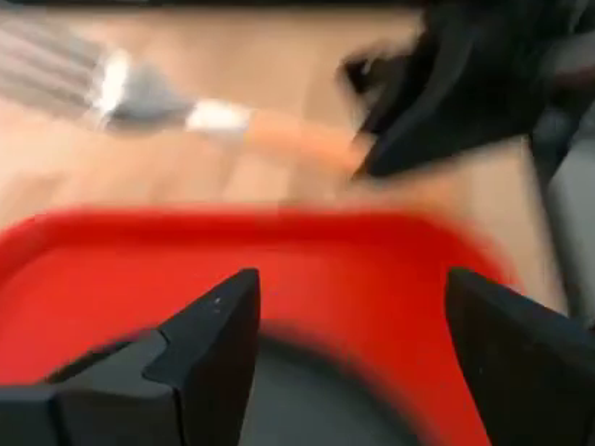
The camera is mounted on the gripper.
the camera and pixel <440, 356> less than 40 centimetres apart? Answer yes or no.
yes

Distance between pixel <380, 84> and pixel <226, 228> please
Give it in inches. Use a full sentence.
The estimated distance from pixel <226, 228> to pixel <380, 84> is 5.8 inches.

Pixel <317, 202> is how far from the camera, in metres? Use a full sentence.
Pixel <317, 202> is at a depth of 0.362 metres.

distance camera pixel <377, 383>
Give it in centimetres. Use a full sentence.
The depth of pixel <377, 383> is 27.0 centimetres.

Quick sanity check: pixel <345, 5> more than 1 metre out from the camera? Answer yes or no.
no

